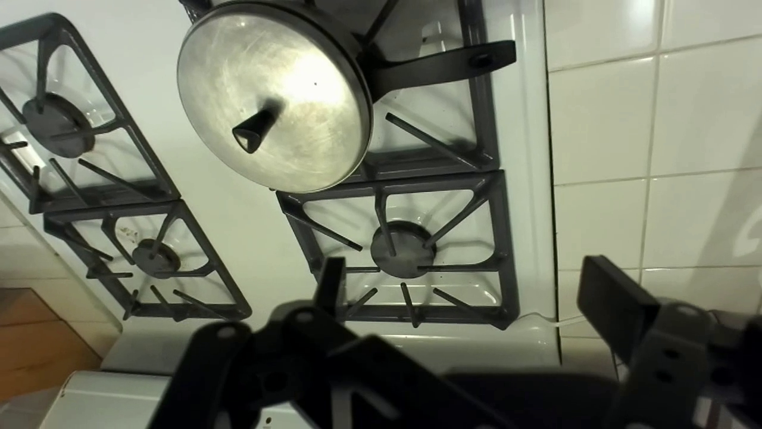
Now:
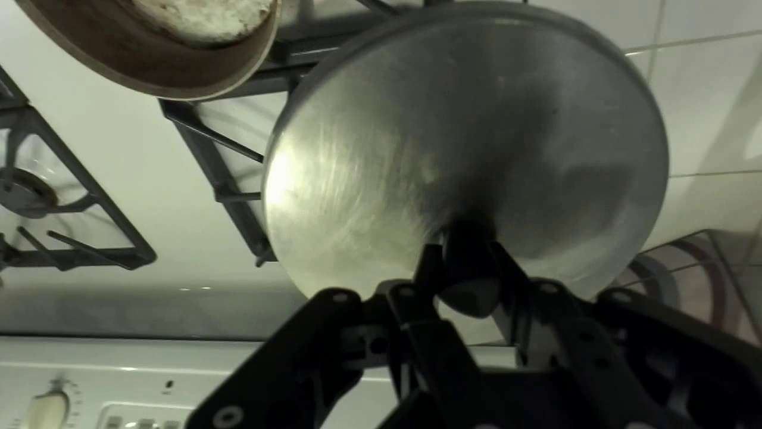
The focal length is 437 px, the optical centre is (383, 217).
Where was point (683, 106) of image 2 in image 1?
[676, 217]
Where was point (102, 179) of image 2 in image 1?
[221, 251]
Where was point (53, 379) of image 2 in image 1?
hidden
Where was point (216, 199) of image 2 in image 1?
[310, 271]
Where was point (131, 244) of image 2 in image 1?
[233, 301]
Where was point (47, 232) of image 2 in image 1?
[173, 291]
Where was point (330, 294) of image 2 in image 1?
on the gripper
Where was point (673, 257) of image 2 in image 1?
hidden
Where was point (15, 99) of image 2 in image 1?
[172, 195]
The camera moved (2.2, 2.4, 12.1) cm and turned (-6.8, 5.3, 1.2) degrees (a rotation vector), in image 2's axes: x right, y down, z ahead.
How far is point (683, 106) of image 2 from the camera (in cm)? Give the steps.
Same point in image 1: (676, 217)
Lens distortion: small
Without the rotation = (676, 217) rotated by (6.8, -5.3, -1.2) degrees = (622, 161)
Shift in x = 622 - 683 = -61 px
Pixels from centre = 622 - 383 = 239 px
Depth = (focal length × move right - pixels from centre × move ahead) / shift = (437 × 2.2 - 239 × 12.1) / (-61) = (961.4 - 2891.9) / (-61) = -1930.5 / (-61) = 31.6 cm
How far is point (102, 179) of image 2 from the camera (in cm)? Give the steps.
Same point in image 1: (221, 251)
Lens distortion: small
Without the rotation = (221, 251) rotated by (6.8, -5.3, -1.2) degrees = (174, 203)
Shift in x = 174 - 102 = 72 px
Pixels from centre = 174 - 383 = -209 px
Depth = (focal length × move right - pixels from centre × move ahead) / shift = (437 × 2.2 - (-209) × 12.1) / 72 = (961.4 - (-2528.9)) / 72 = 3490.3 / 72 = 48.5 cm
